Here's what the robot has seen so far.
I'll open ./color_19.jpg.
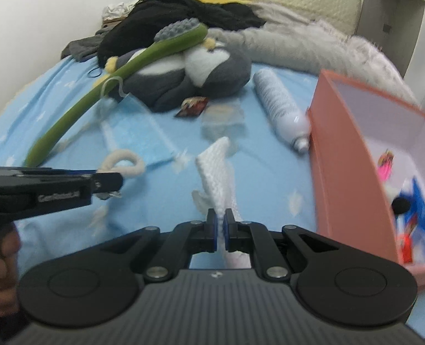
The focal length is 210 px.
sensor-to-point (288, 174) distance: 28.4 centimetres
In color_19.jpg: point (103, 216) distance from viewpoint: 23.1 centimetres
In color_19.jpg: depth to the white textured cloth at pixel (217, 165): 16.1 centimetres
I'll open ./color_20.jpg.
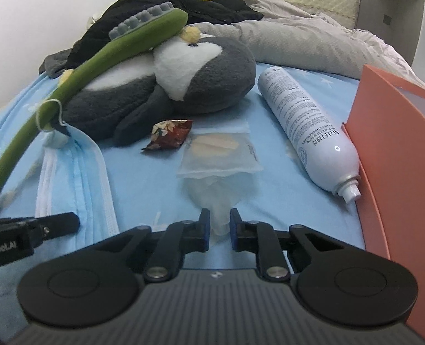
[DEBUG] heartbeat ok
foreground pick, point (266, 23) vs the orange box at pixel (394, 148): the orange box at pixel (394, 148)
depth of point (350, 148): 16.5 centimetres
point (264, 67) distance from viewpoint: 40.2 centimetres
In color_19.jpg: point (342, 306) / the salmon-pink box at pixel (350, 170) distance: 17.8 centimetres
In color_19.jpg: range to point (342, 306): 3.7 centimetres
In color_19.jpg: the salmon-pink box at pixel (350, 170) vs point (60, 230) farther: point (60, 230)
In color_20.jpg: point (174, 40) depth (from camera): 22.1 centimetres
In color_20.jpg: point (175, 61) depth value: 21.6 centimetres
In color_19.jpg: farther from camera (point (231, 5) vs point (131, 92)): point (231, 5)
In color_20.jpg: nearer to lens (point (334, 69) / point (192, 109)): point (192, 109)
